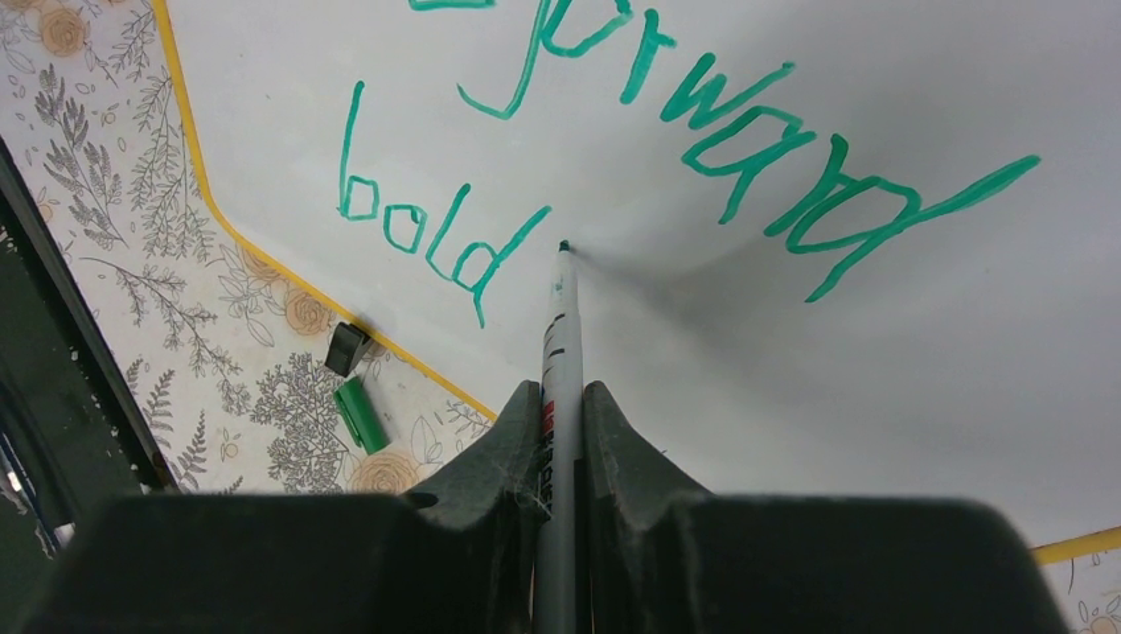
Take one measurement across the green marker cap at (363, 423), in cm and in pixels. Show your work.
True span ~ 3.9 cm
Edge pixels: (344, 383), (376, 450)
Span in the image = sqrt((376 - 344)**2 + (450 - 383)**2) = 74 px
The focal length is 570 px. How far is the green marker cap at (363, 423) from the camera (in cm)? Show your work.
Distance from the camera = focal length * true span / span in the image = 570 * 3.9 / 74 = 30.0 cm
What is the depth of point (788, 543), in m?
0.032
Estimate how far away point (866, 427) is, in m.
0.169
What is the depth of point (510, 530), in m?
0.071
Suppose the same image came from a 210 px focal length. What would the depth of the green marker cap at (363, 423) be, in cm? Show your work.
Distance from the camera = focal length * true span / span in the image = 210 * 3.9 / 74 = 11.1 cm
